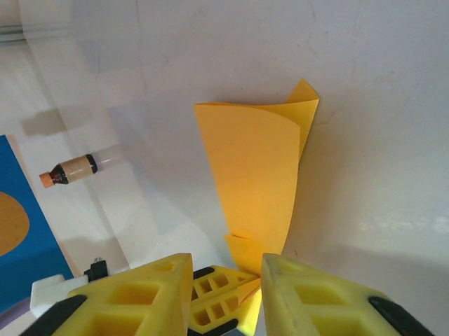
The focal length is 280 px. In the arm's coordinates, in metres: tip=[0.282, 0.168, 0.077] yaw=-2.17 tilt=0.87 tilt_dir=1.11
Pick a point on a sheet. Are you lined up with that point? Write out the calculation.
Sheet: at (256, 175)
Spot straight below the gripper: (335, 189)
Error right in the image ≈ -0.048 m
Error up in the image ≈ -0.016 m, after correcting for the viewing angle (in raw pixels, the point is above the landing spot)
Image right, in the arm's axes = (cos(yaw), sin(yaw)) = (cos(-2.17), sin(-2.17)) = (-0.564, -0.826)
Image up, in the arm's axes = (-sin(yaw), cos(yaw)) = (0.826, -0.564)
Move = error right × image right + error up × image up = -0.048 × (-0.564, -0.826) + (-0.016) × (0.826, -0.564) = (0.014, 0.049) m
Goal = tip + move = (0.282, 0.168) + (0.014, 0.049) = (0.296, 0.217) m
Distance to move = √(0.014² + 0.049²) = 0.051 m
Lined up (within 0.02 m)? 0.051 ≥ 0.02, so no
